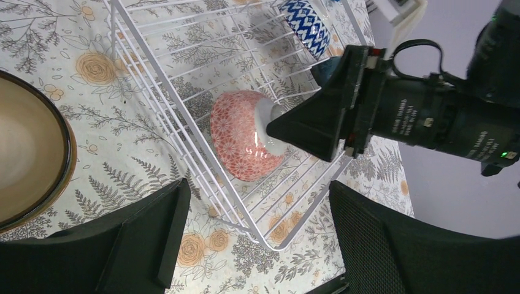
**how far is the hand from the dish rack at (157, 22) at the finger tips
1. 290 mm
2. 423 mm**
1. 290 mm

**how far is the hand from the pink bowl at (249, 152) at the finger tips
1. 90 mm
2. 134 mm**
2. 134 mm

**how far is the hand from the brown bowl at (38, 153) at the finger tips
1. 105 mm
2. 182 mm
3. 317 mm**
2. 182 mm

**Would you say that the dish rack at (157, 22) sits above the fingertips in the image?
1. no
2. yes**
2. yes

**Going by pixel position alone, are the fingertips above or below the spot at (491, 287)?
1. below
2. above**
2. above

